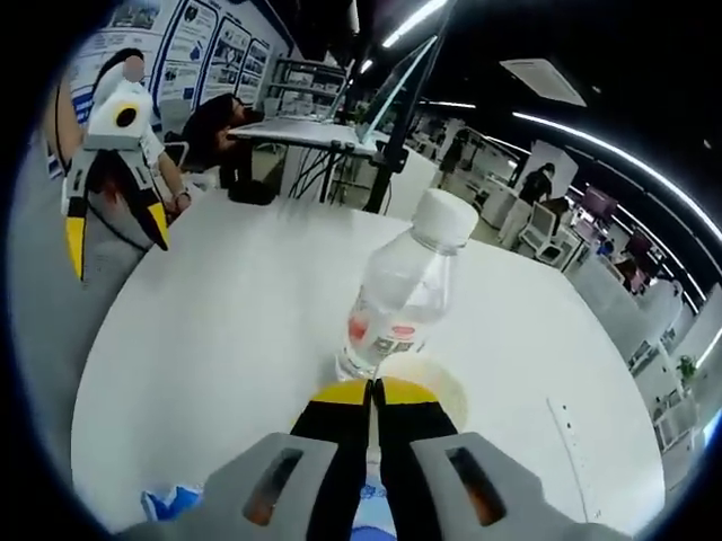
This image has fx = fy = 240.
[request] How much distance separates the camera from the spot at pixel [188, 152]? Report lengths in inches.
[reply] approximately 44.8 in
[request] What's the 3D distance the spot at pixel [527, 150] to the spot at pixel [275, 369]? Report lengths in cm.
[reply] approximately 568.0 cm
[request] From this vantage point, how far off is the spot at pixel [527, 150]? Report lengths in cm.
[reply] approximately 379.9 cm
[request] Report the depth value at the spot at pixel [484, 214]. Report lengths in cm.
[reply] approximately 371.1 cm
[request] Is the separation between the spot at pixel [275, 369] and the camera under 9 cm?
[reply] no
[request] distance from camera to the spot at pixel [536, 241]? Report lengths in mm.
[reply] approximately 2347 mm
